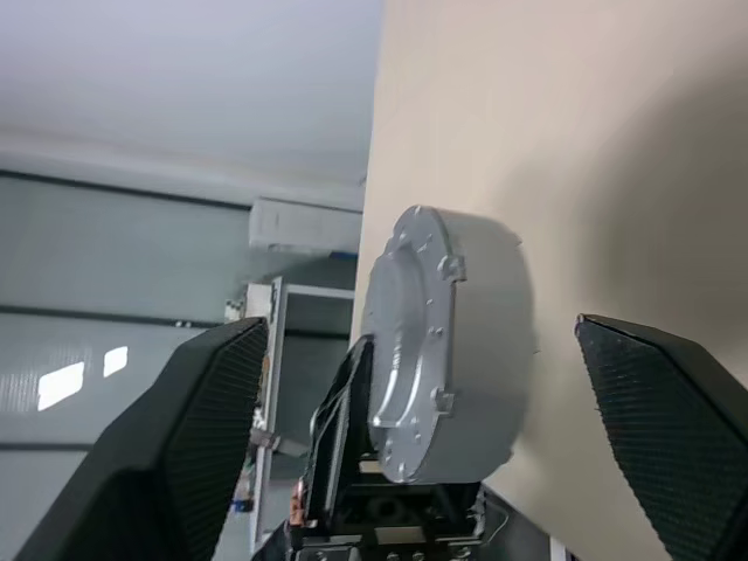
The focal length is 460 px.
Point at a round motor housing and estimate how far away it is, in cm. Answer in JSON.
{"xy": [448, 312], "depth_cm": 10.6}
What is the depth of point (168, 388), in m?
0.07
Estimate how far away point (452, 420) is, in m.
0.11
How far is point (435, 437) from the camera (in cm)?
10.8
